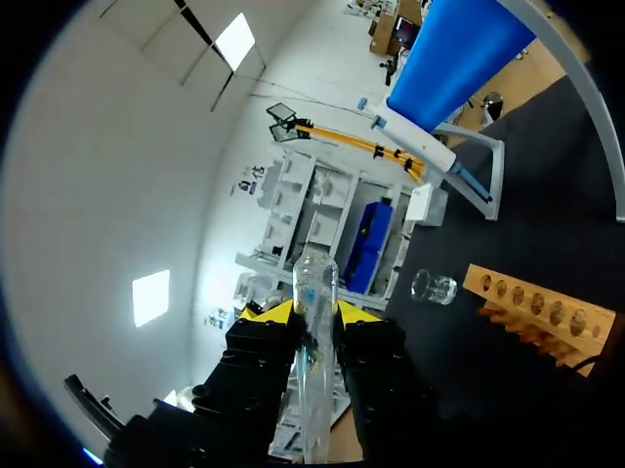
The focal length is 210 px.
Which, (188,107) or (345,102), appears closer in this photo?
(188,107)

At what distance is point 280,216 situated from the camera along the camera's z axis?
1979 mm

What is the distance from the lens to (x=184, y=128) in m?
1.513

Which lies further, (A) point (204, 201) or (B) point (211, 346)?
(B) point (211, 346)

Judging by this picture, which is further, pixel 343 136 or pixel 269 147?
pixel 269 147

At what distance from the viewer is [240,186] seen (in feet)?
7.876

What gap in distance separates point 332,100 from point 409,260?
2415 mm

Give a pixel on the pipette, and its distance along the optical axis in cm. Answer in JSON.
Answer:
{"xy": [415, 144], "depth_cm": 22.3}

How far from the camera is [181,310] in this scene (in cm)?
228.3

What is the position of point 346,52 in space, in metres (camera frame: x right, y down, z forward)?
(0.445, -2.643, 2.231)

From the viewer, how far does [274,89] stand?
232.5 centimetres

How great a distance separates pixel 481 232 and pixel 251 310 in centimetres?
44.0

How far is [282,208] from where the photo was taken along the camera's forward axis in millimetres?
1906

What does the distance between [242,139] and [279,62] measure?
1381 mm

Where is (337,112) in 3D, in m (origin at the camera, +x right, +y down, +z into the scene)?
(0.261, -1.444, 2.286)

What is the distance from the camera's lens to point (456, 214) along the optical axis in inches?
16.52

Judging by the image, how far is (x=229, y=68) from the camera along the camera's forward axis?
1665 millimetres

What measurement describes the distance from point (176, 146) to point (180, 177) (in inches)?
13.78
